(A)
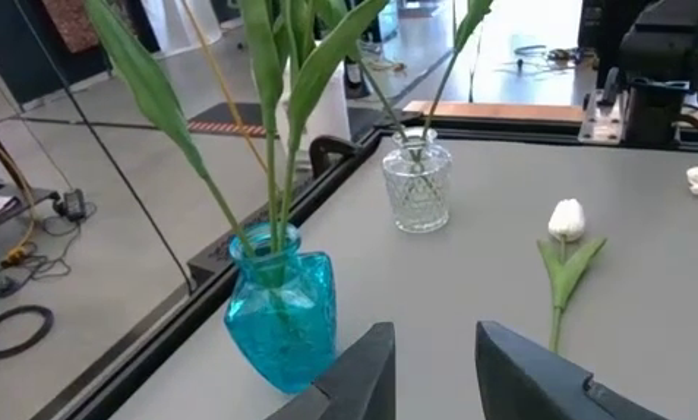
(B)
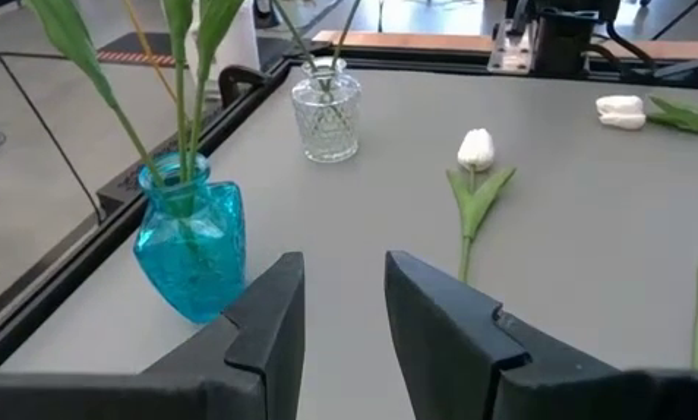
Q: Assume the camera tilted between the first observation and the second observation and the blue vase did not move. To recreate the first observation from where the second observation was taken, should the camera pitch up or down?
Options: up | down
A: up
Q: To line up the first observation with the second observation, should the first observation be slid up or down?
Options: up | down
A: up
